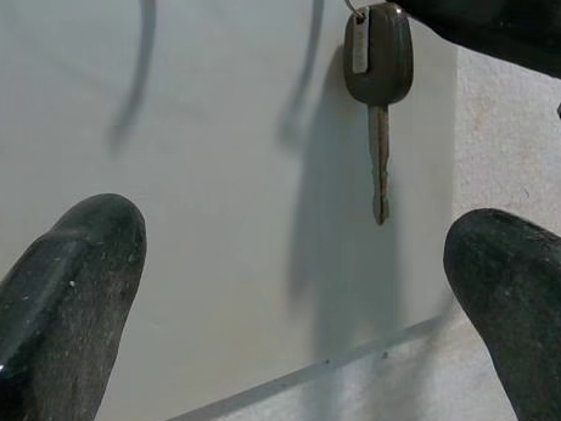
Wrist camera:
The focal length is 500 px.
**closer one? point (243,364) / the key at (377,93)**
The key at (377,93)

**Out of point (402,161) and point (72,420), which is closer in?**
Point (72,420)

**Need depth of point (500,312) from the camera. A rough figure will do. Don't use digits.**
Eighty-five millimetres

**For this image, determine the depth of point (397,371). A rough figure will do. Don't use digits.**
Two hundred sixty millimetres

**From this vantage point, how far off is point (396,358)? A rough figure will do. Don't use digits.**
Two hundred fifty-seven millimetres

